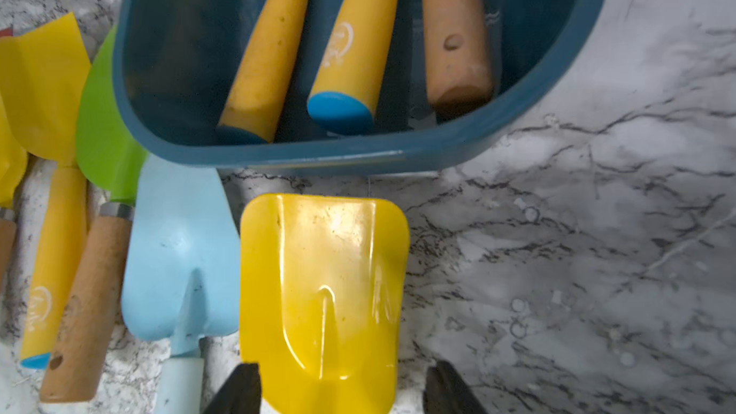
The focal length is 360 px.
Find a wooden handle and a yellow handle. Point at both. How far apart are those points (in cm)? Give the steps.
Wooden handle: at (459, 81), depth ≈ 12.4 cm
Yellow handle: at (256, 99), depth ≈ 16.0 cm
Difference across the image ≈ 7.9 cm
Depth difference = 16.0 - 12.4 = 3.6 cm
Straight-line distance = √(difference across the image² + depth difference²) = √(7.9² + 3.6²) = 8.7 cm
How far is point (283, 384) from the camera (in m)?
0.14
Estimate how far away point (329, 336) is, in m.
0.14
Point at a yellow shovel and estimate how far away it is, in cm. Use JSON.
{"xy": [324, 250], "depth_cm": 13.8}
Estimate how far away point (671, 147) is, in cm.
13.0
